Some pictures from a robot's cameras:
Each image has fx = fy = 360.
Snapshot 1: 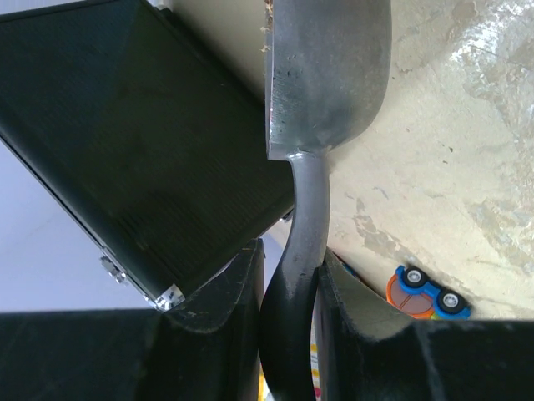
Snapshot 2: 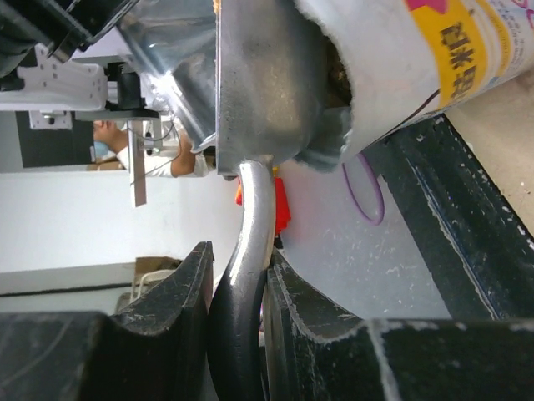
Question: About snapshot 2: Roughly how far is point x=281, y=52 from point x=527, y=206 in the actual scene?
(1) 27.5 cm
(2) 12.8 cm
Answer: (1) 27.5 cm

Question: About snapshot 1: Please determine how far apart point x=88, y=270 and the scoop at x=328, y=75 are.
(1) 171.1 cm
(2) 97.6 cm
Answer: (2) 97.6 cm

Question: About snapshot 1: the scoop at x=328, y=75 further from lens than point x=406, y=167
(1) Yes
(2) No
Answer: (2) No

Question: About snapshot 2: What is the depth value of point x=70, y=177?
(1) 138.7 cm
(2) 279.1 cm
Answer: (2) 279.1 cm

